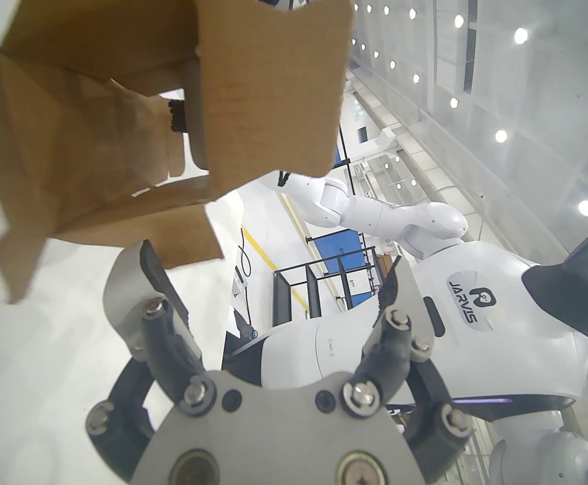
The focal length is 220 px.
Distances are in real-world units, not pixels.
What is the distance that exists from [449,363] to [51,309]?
20.38 inches

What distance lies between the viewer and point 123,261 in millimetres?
85

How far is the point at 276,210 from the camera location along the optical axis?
3216 millimetres

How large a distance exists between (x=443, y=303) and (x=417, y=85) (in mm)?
5993

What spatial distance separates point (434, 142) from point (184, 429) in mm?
5977

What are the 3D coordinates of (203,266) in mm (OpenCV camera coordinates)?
(-163, 42, 463)

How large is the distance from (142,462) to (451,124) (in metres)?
5.729

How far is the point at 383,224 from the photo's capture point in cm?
54.8

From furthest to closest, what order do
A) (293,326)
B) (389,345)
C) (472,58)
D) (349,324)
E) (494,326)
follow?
(472,58)
(293,326)
(349,324)
(494,326)
(389,345)

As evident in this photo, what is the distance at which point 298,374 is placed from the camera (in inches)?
20.39

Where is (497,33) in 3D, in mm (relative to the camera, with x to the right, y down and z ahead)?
(2988, -2935, 2566)

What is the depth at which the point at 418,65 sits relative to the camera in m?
4.160

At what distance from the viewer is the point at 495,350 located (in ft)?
0.950

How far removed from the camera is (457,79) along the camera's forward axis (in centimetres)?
351.8

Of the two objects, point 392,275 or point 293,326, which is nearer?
point 392,275

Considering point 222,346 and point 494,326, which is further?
point 222,346

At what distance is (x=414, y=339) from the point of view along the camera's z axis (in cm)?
8.1

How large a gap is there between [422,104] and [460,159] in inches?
60.95

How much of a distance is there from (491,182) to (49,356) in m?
5.266

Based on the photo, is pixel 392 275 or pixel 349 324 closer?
pixel 392 275

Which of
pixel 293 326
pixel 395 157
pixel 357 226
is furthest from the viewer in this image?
pixel 395 157

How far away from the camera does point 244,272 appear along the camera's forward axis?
1901mm

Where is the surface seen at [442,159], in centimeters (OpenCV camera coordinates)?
(338.9, -181.8, 444.8)
